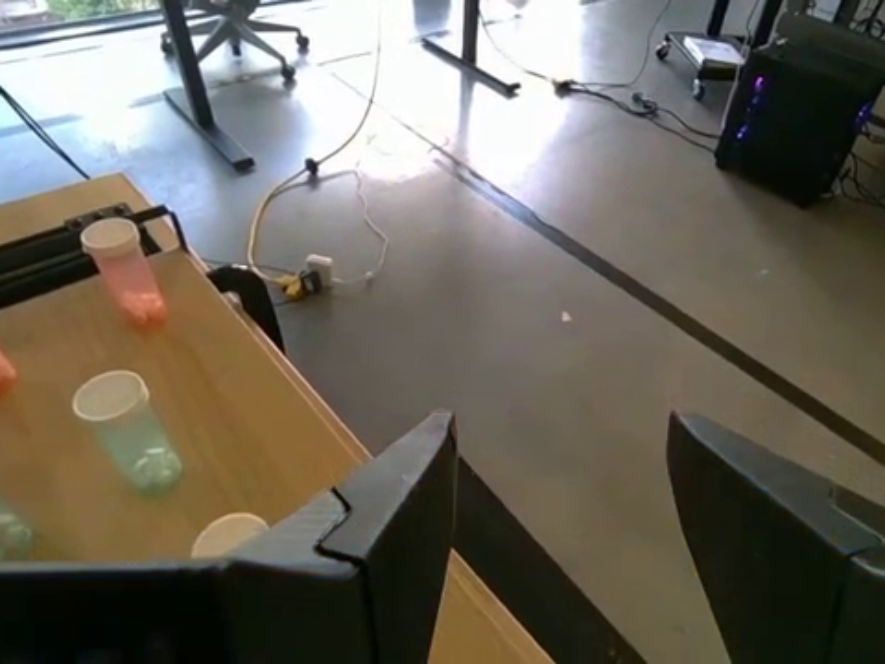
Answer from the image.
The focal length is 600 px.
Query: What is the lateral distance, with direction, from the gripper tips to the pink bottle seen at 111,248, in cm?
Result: Just about 23 centimetres left.
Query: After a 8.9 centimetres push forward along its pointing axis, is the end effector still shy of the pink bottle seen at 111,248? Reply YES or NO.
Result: YES
